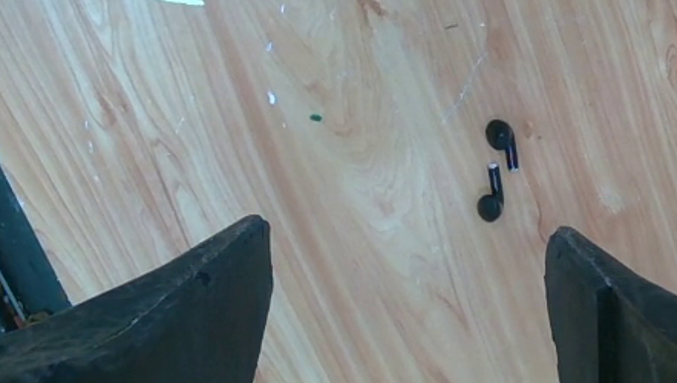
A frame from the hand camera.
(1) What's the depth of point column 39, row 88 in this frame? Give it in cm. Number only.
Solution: 34.8
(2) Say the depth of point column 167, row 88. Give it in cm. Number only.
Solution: 35.0
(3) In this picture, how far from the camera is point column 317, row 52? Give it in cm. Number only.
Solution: 34.9
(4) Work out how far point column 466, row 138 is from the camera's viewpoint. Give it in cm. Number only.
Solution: 35.9
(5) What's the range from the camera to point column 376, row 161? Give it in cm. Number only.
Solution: 35.9
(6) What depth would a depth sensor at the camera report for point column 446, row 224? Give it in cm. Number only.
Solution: 36.7
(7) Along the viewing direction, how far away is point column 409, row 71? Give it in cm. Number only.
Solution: 35.1
